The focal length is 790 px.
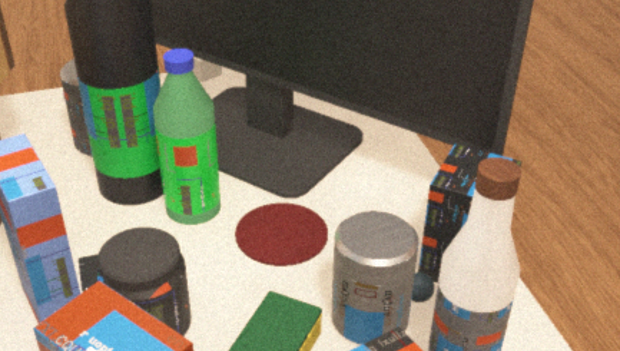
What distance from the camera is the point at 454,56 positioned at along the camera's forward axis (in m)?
0.80

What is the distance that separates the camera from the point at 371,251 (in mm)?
689

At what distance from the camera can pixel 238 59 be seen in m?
0.96

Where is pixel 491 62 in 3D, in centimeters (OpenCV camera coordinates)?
(17.3, -10.8, 77.6)

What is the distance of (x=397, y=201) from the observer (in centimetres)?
92.3

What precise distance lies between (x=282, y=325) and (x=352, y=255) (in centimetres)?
9.7

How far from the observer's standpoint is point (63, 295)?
70.9cm

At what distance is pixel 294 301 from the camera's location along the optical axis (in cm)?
74.4

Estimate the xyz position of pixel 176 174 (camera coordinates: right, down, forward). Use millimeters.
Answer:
(-142, -1, 842)

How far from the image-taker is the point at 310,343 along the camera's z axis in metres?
0.73

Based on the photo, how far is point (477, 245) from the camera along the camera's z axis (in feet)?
1.99
